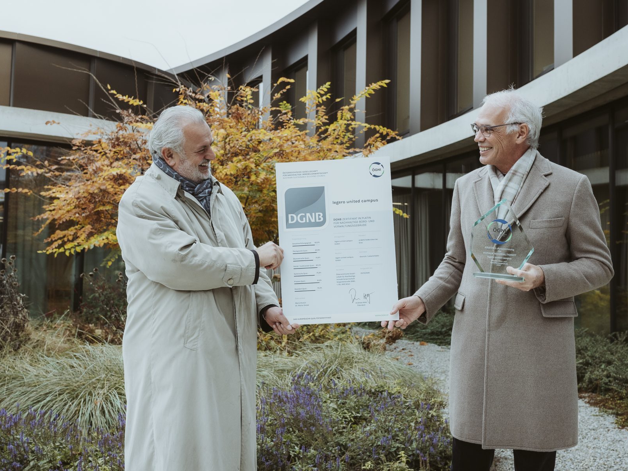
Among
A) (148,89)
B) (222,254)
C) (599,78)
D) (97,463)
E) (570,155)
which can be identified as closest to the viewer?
(222,254)

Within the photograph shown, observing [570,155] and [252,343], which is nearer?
[252,343]

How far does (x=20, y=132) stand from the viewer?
11.4m

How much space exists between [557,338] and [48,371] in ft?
15.4

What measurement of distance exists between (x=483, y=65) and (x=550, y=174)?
297 inches

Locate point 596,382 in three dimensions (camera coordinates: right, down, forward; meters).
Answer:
(2.94, 1.53, 5.71)

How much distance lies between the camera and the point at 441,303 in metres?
2.42

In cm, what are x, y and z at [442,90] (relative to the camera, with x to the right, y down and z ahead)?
(254, -285, 1094)

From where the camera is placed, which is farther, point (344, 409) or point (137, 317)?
point (344, 409)

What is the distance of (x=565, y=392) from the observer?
202 cm

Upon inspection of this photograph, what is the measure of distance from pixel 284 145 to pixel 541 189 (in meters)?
4.76

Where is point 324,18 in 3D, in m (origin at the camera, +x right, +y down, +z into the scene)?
(0.26, -5.38, 13.86)

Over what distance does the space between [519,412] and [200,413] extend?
1169mm

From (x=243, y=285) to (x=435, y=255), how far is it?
9.13 meters

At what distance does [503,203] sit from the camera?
6.48 feet

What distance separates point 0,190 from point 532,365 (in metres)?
12.1

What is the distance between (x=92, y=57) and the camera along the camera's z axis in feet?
46.5

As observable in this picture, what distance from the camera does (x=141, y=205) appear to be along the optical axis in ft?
6.99

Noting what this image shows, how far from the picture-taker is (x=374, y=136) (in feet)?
24.5

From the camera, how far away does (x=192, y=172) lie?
2279 millimetres

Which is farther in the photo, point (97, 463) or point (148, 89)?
point (148, 89)

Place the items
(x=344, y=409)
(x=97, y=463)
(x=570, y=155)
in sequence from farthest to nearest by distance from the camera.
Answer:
1. (x=570, y=155)
2. (x=344, y=409)
3. (x=97, y=463)

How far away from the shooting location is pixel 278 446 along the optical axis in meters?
3.38
